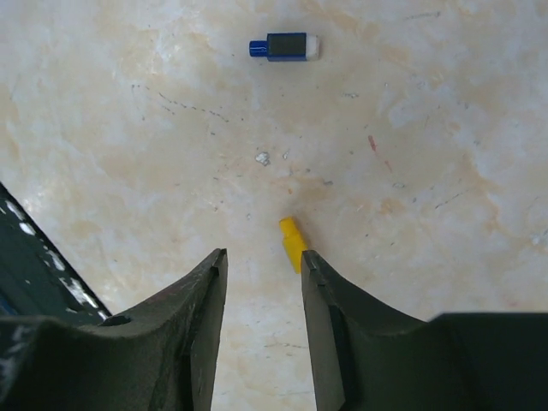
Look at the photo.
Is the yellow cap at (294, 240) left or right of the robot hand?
right
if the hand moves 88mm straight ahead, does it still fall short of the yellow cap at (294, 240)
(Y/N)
N
